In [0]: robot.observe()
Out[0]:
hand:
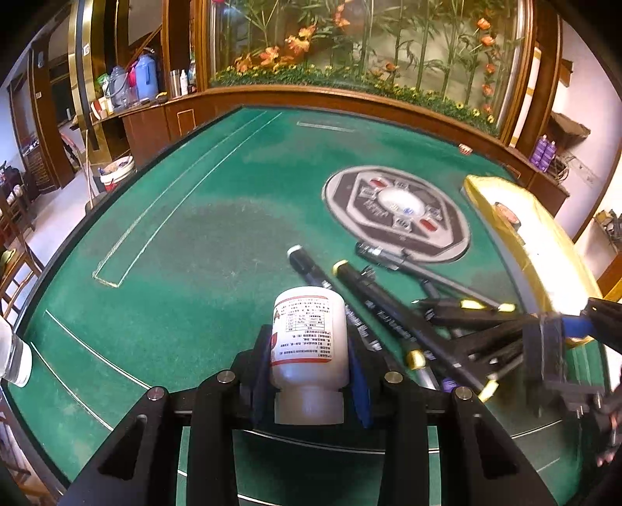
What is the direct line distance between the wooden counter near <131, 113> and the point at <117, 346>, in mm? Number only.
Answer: 1629
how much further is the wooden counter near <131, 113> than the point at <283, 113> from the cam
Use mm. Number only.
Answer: 436
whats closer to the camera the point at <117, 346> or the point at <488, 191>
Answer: point at <117, 346>
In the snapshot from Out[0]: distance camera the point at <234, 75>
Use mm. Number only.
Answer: 976
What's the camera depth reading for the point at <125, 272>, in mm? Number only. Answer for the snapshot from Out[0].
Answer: 180
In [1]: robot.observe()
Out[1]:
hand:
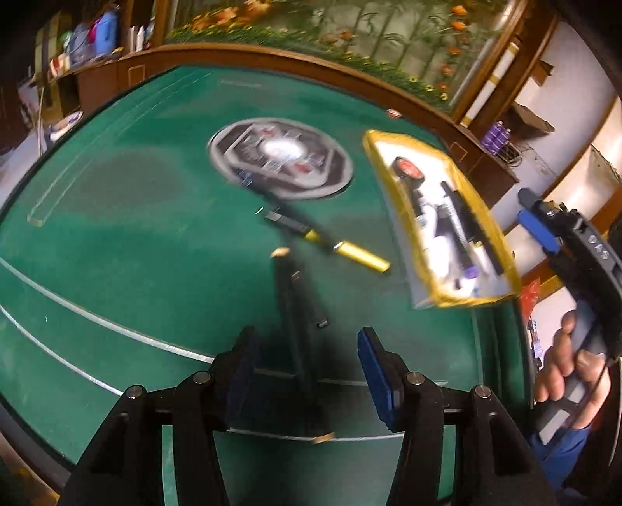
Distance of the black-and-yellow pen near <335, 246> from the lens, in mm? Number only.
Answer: 221
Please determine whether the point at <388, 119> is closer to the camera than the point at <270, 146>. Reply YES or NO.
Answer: NO
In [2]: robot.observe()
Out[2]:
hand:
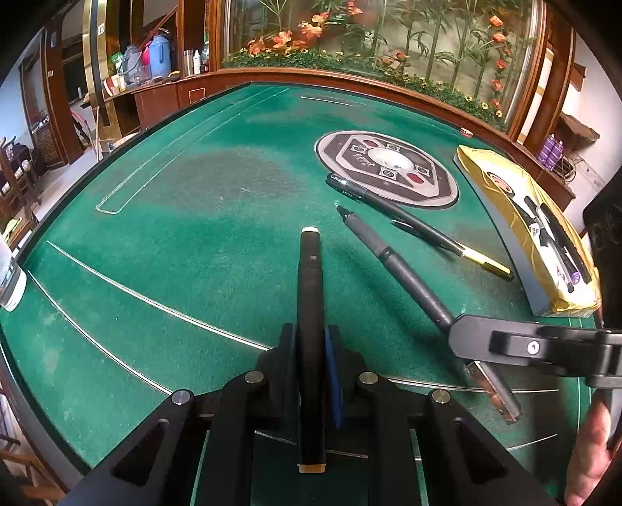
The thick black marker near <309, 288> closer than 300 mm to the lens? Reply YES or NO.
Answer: YES
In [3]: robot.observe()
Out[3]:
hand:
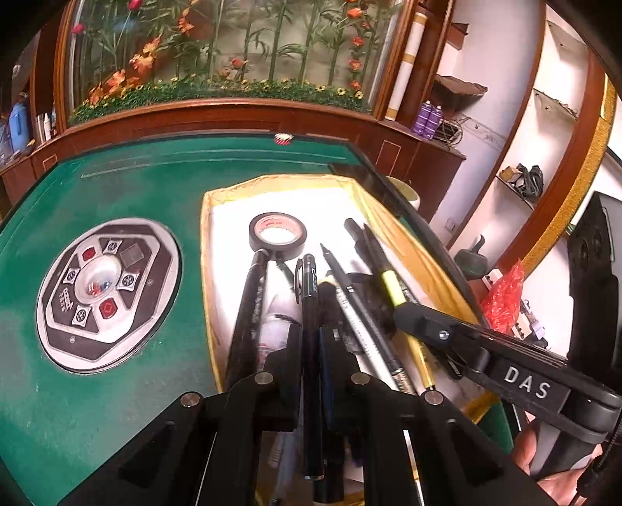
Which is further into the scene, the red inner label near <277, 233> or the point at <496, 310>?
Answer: point at <496, 310>
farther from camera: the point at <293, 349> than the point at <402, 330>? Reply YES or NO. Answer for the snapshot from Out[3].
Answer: NO
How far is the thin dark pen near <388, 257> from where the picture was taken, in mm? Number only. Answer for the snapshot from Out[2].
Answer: 112
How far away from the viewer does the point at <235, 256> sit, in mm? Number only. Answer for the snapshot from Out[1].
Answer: 191
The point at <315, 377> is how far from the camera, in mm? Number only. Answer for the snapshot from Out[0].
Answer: 84
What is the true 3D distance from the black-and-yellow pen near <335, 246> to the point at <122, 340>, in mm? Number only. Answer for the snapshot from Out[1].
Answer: 198
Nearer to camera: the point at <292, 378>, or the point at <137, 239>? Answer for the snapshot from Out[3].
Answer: point at <292, 378>
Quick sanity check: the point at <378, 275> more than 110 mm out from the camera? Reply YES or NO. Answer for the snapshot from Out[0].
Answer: YES
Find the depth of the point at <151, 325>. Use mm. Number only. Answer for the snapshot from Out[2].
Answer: 122
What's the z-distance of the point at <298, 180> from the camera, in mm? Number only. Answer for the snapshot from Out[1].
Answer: 261
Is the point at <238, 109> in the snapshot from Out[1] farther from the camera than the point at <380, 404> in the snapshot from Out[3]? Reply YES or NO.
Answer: YES
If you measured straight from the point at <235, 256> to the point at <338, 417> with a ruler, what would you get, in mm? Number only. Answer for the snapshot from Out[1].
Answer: 150
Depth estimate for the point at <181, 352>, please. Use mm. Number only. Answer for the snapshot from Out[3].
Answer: 156
